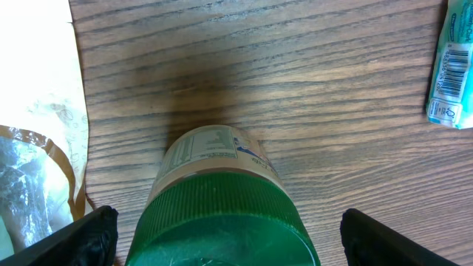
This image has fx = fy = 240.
To keep a tool well away from the teal packet at pixel column 451, row 100, on which side of the green ribbed lid should it wait, left or right in the image? -> left
For an observer way out past the teal packet at pixel column 451, row 100 and the green ribbed lid, facing the camera, which would be the background object, the teal packet at pixel column 451, row 100 or the green ribbed lid? -> the green ribbed lid
If the green ribbed lid were mistakenly moved to exactly where the teal packet at pixel column 451, row 100 is, would it shift to the left or right? -> right
